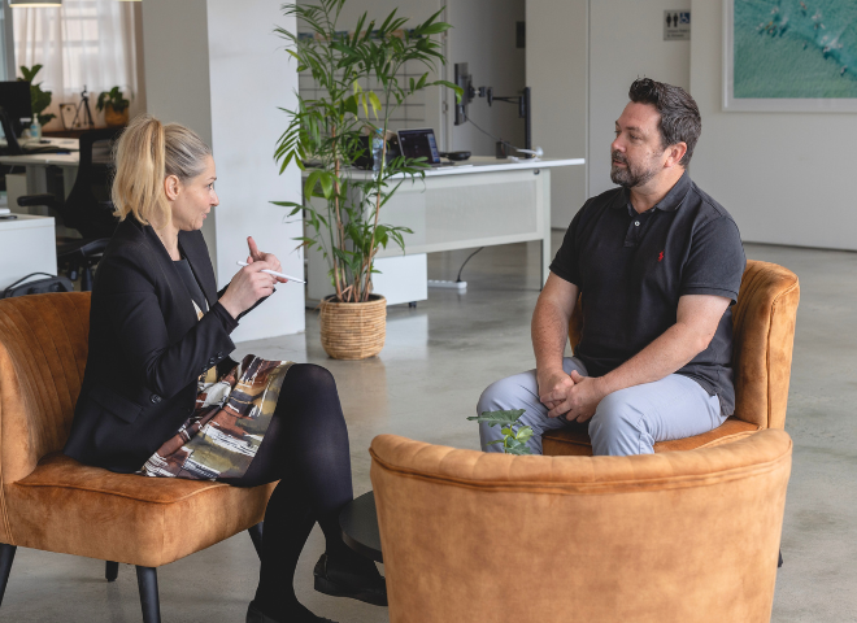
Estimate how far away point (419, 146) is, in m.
5.797
